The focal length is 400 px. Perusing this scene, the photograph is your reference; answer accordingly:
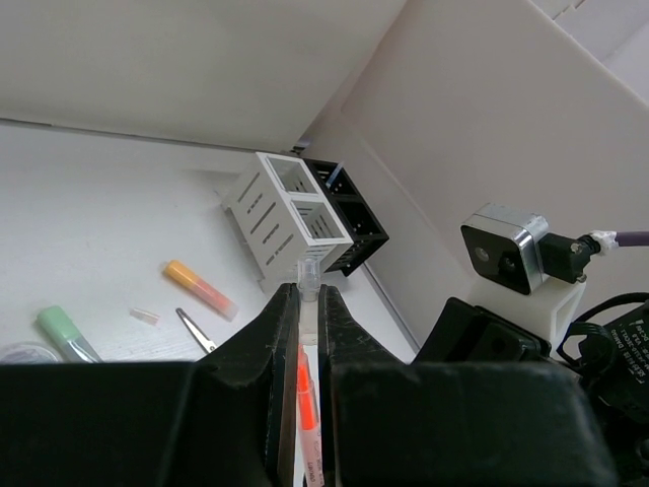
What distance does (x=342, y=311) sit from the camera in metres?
0.112

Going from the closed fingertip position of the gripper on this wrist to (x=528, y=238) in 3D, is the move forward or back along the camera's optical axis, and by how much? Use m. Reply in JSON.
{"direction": "forward", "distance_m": 0.050}

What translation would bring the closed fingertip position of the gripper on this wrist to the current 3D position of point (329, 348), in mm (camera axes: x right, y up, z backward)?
(6, -5, 64)

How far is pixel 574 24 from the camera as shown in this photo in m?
1.135

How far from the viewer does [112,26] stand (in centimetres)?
52.9

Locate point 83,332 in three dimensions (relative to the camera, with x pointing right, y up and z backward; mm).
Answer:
(-273, -93, -441)

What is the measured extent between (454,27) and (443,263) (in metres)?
0.458

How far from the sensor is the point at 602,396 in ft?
0.734

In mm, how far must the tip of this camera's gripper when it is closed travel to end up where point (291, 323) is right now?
46

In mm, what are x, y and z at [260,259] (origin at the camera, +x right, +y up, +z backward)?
(-110, -16, -648)

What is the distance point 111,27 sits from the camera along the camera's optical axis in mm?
529

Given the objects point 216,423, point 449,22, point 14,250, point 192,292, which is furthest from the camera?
point 449,22

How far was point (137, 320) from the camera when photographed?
1.597ft

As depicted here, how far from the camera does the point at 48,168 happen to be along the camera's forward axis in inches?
21.19

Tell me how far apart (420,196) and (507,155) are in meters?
0.194

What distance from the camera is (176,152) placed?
0.724 meters

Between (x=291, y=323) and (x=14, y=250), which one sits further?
(x=14, y=250)

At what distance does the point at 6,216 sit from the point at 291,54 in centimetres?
51.7

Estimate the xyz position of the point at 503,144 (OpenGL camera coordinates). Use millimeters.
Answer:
(321, 191, -720)

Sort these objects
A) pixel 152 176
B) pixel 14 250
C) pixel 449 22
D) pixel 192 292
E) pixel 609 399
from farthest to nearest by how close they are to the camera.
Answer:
pixel 449 22 > pixel 152 176 > pixel 192 292 > pixel 14 250 > pixel 609 399

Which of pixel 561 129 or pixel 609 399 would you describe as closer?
pixel 609 399

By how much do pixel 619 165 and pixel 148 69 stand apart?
2.435 ft

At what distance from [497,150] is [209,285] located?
56.0 centimetres

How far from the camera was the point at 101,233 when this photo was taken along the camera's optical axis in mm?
529

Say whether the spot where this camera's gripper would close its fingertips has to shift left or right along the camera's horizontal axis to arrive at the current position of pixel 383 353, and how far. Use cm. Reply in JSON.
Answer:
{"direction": "right", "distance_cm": 1.8}

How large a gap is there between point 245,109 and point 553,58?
55.2cm

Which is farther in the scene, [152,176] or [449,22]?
[449,22]
